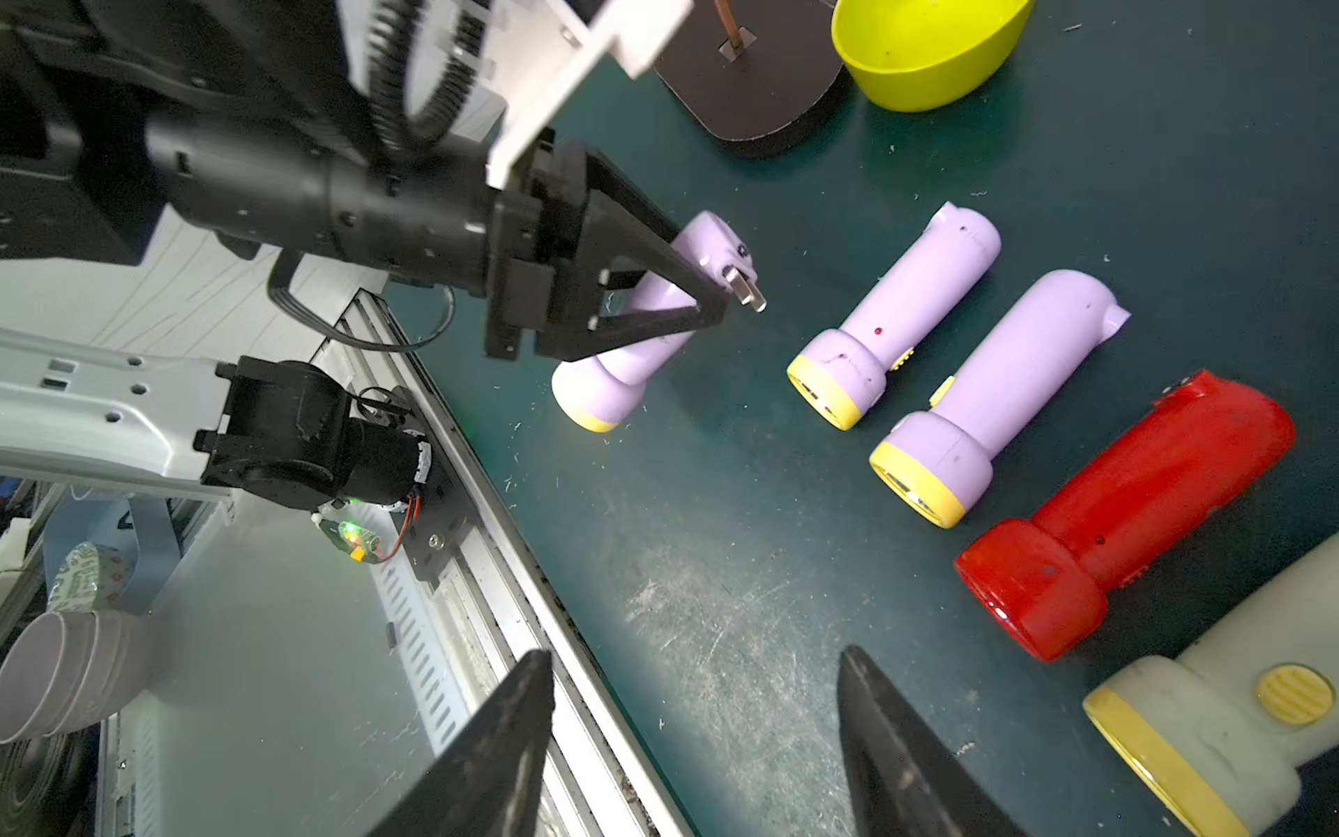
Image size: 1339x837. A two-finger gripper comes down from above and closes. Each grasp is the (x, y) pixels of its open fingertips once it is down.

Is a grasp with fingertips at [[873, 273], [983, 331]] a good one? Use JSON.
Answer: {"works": true}

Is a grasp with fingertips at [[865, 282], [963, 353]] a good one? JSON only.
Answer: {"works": true}

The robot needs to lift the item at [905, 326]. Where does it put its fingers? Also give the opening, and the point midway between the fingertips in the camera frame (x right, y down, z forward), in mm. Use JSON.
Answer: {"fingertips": [[872, 280], [922, 382]], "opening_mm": 68, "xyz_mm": [119, -42, 267]}

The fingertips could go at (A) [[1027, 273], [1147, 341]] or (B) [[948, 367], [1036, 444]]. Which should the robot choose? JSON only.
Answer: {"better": "B", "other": "off_balance"}

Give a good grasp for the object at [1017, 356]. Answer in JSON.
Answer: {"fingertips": [[940, 368], [1051, 443]]}

